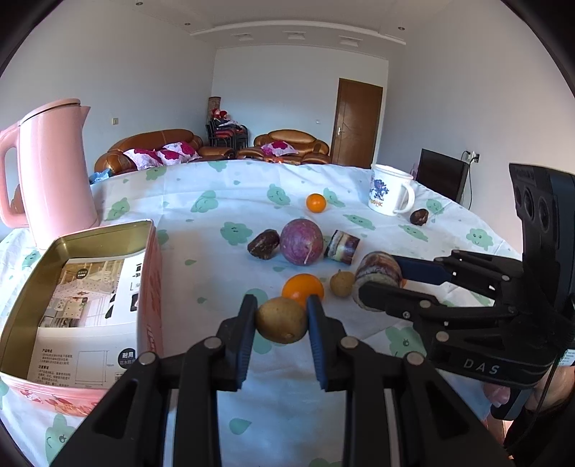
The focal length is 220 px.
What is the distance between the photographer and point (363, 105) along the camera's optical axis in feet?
11.347

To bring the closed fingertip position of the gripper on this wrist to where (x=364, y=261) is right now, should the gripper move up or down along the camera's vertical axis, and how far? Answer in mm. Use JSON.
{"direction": "up", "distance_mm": 24}

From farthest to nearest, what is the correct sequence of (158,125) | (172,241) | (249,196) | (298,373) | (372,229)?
(158,125)
(249,196)
(372,229)
(172,241)
(298,373)

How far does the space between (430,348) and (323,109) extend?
177.92 inches

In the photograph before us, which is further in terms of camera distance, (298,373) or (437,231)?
(437,231)

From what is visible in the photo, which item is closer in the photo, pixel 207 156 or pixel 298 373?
pixel 298 373

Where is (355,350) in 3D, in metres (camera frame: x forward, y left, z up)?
(0.072, -0.028, -0.039)

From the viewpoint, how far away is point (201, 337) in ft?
0.506

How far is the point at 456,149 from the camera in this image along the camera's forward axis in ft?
5.023

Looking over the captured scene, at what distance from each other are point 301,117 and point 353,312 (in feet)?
14.469

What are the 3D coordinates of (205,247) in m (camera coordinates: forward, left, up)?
(0.263, 0.095, -0.002)

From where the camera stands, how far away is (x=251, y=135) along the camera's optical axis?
13.379 ft

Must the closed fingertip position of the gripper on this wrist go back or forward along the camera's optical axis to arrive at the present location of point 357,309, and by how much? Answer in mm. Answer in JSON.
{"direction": "forward", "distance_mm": 65}

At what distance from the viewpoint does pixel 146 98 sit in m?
2.167

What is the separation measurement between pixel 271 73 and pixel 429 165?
11.845 ft

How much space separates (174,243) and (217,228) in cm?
7.0

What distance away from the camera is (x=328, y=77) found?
3.279 metres

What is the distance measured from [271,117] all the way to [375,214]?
4.240 m

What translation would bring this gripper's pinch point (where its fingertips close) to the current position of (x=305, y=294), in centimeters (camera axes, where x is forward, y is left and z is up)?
(4.5, -2.0, -0.4)

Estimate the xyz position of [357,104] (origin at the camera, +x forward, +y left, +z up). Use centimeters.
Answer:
(346.9, -148.9, 277.1)

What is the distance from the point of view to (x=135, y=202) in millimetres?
342

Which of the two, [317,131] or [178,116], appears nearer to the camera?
[178,116]

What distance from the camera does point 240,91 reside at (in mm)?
3638

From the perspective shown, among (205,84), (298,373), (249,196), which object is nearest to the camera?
(298,373)

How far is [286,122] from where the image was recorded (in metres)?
3.852

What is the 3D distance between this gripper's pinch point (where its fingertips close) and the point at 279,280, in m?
0.094

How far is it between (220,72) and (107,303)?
5.108 meters
